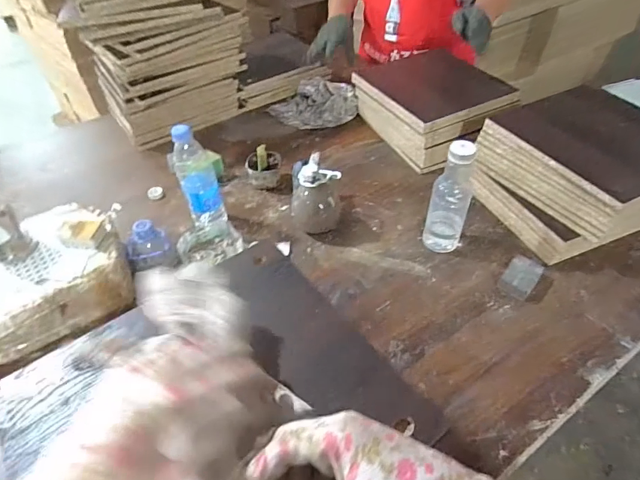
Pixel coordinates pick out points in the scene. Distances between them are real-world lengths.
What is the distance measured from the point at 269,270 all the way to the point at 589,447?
130.4cm

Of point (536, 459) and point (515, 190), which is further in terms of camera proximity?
point (536, 459)

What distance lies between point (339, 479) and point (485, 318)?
1.587ft

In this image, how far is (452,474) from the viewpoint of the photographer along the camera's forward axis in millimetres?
246

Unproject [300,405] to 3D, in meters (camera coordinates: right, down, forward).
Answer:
(-0.016, 0.130, 0.324)

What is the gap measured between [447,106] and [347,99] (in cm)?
24.8

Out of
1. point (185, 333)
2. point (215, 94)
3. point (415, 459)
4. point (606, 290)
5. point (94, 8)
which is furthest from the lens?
point (215, 94)

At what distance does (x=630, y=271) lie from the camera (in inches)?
29.45

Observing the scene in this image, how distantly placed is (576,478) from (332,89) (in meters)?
1.330

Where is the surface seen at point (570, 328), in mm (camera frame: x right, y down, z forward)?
(390, 137, 640)

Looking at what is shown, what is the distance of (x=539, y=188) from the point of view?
0.737 metres

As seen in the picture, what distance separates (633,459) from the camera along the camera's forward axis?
1187 mm

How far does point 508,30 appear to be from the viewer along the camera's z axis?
2010 mm

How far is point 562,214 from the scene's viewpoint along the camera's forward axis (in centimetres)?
71.3

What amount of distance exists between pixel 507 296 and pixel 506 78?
1853mm

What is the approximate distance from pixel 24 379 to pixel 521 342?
63.2 cm

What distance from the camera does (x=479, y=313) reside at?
2.185ft

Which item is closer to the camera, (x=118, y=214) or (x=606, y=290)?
(x=606, y=290)

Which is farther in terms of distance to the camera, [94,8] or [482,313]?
[94,8]

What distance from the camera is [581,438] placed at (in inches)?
49.20

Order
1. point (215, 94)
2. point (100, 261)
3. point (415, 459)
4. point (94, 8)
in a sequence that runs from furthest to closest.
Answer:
1. point (215, 94)
2. point (94, 8)
3. point (100, 261)
4. point (415, 459)

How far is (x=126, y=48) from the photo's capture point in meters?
0.832

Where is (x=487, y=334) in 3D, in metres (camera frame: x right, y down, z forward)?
(0.258, 0.147, 0.636)
